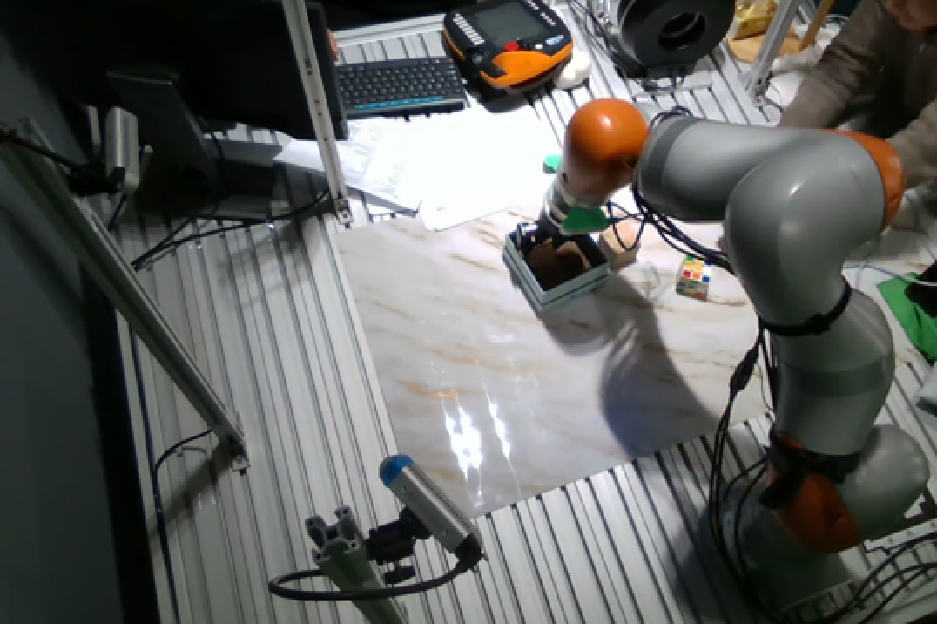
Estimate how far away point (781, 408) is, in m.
0.972
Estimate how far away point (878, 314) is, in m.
0.898
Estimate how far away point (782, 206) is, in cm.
80.4
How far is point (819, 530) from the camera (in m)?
0.955
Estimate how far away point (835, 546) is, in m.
0.963
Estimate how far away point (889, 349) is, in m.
0.909
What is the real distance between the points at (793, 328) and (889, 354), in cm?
12.6
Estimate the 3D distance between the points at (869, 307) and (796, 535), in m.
0.296
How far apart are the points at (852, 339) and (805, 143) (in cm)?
22.1
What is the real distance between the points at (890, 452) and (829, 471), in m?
0.115
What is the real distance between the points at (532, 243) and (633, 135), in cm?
38.1
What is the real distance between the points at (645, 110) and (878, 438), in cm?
56.2
